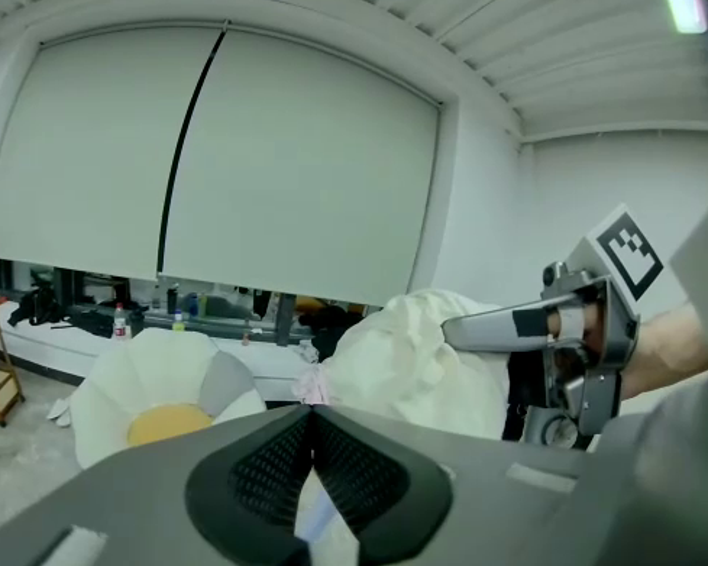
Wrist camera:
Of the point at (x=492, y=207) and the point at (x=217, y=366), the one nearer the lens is the point at (x=217, y=366).
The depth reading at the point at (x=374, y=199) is 1.54 meters.
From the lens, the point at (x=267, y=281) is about 1.31 meters away.
